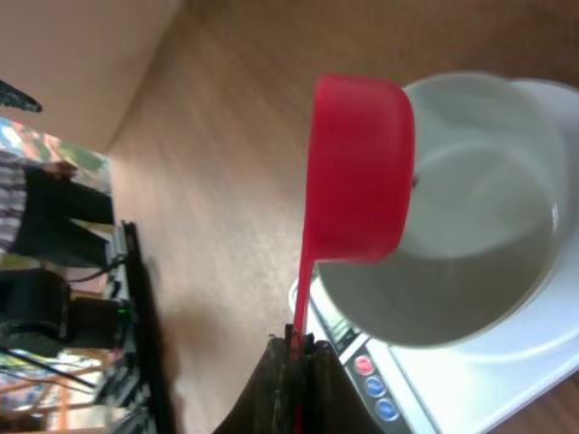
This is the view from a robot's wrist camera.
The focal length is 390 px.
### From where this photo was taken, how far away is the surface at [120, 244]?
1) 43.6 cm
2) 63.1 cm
2)

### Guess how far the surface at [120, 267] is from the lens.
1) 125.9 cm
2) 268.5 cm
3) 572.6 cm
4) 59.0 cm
4)

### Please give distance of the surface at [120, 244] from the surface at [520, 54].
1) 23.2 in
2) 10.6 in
1)

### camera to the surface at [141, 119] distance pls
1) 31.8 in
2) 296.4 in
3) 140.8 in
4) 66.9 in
1)

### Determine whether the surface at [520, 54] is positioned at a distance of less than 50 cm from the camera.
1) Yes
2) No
1)

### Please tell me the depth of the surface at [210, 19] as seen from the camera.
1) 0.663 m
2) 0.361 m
1)

